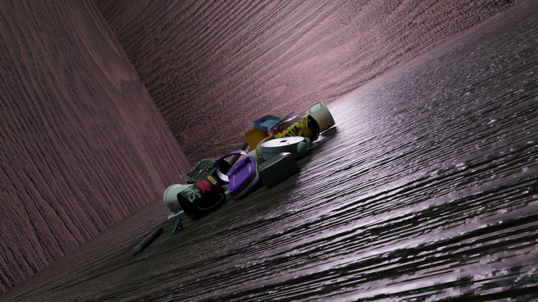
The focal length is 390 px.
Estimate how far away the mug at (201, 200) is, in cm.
99.9
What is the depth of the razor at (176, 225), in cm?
101.5
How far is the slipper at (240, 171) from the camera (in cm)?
103.5
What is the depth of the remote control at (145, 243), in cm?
103.6
